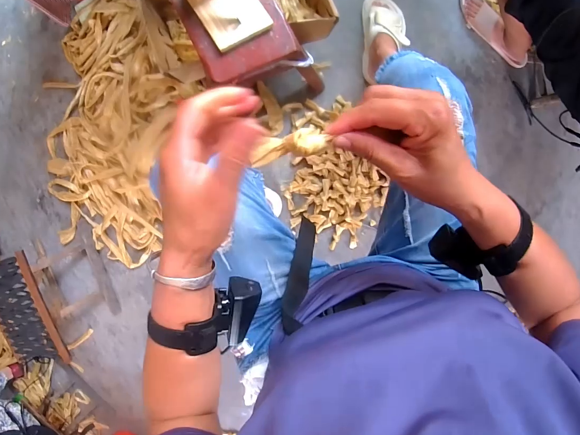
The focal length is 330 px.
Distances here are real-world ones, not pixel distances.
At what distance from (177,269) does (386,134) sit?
0.19m

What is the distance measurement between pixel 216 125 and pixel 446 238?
234 millimetres

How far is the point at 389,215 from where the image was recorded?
1.514 ft

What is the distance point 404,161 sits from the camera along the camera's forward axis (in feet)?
0.72

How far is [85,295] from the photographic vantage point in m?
0.94

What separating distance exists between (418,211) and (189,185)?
30.8cm

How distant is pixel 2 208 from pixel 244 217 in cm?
117.0

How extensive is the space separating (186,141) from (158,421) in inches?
10.39

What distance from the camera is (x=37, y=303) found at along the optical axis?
59.8 cm

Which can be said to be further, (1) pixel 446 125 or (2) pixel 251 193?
(2) pixel 251 193

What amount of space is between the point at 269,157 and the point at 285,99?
0.61 meters

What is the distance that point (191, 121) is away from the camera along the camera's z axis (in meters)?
0.21

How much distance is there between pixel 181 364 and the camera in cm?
26.0

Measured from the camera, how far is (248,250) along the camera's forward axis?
15.57 inches

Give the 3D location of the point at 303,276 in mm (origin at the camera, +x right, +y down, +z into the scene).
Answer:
(18, 79, 435)

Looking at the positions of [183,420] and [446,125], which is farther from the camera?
[183,420]

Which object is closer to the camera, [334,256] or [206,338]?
[206,338]

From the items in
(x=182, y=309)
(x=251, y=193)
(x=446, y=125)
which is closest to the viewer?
(x=446, y=125)

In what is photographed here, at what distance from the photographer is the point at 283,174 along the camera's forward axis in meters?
0.84

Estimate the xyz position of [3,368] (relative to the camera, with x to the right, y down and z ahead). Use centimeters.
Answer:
(-140.5, 71.9, 100.6)

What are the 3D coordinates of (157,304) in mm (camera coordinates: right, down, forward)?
(-108, 71, 244)

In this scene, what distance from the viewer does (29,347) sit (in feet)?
2.12

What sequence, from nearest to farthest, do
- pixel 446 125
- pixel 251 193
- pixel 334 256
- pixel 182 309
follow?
1. pixel 446 125
2. pixel 182 309
3. pixel 251 193
4. pixel 334 256
